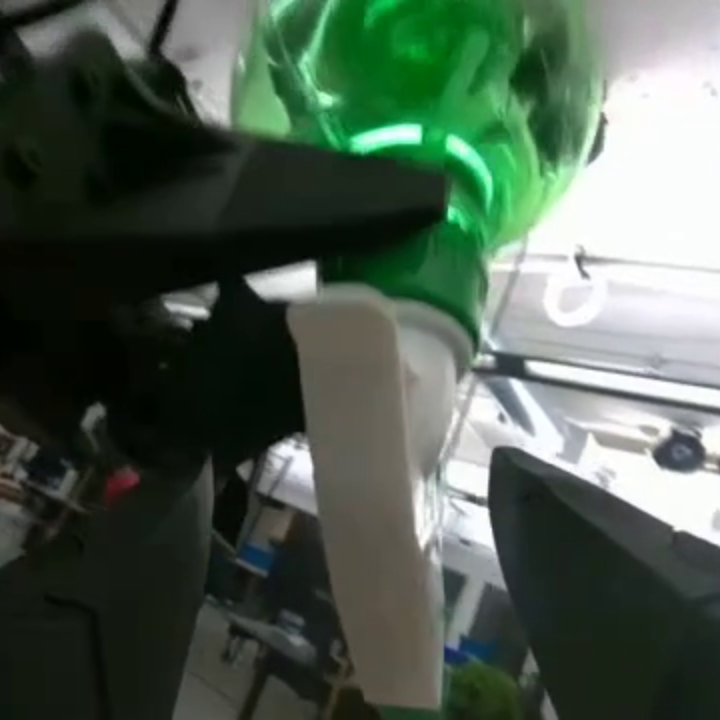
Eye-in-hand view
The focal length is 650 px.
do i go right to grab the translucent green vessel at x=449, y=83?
Yes.

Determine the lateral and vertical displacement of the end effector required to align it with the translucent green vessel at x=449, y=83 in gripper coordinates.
It's 20 mm right and 63 mm up.

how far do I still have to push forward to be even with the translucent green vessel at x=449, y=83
45 mm more.

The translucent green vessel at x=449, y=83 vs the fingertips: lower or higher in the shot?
In the shot, the translucent green vessel at x=449, y=83 appears higher than the fingertips.

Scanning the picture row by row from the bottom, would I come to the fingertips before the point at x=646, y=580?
No.

